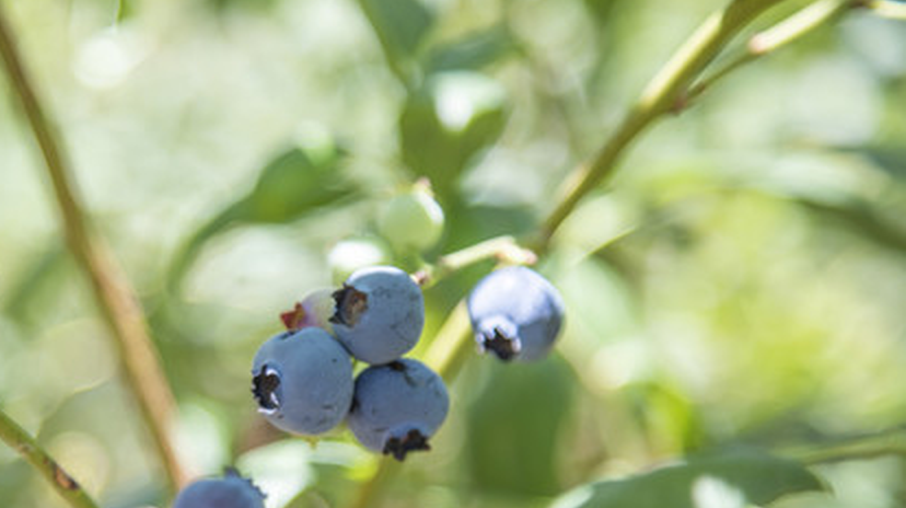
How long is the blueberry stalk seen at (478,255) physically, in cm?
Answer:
1.7 centimetres
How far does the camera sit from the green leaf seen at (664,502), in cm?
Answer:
25.0 centimetres
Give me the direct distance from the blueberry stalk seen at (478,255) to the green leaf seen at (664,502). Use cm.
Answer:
4.3 centimetres
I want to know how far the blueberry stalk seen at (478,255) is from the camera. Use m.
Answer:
0.254 metres
